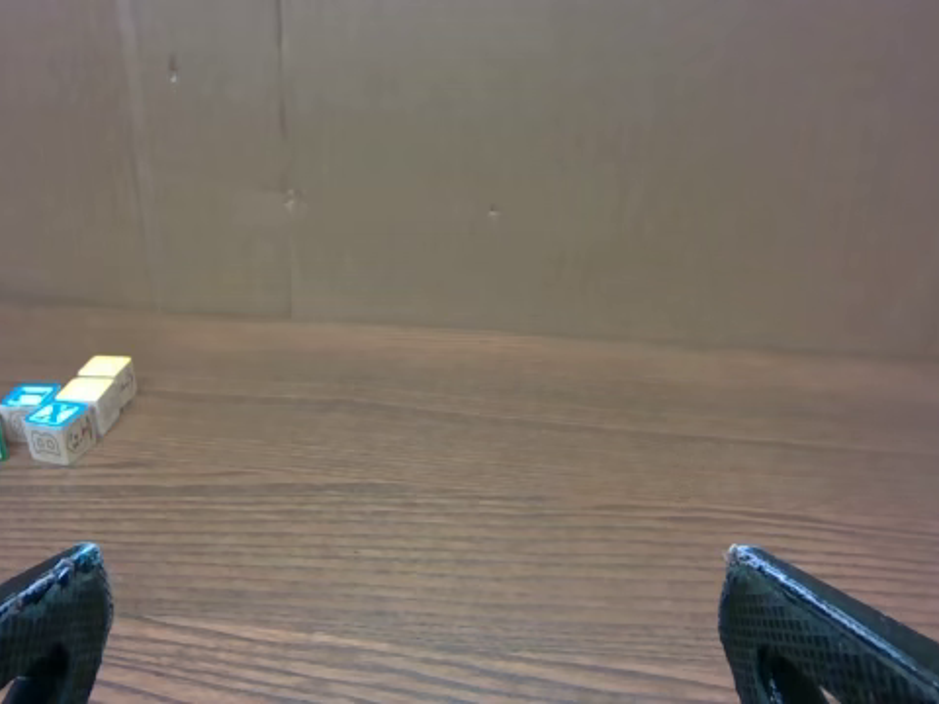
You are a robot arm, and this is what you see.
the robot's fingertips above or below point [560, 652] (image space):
above
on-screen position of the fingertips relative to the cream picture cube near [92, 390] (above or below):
below
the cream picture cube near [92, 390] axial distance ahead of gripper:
31.7 cm
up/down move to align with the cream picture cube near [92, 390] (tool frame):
down 13.8 cm
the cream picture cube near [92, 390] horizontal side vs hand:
left
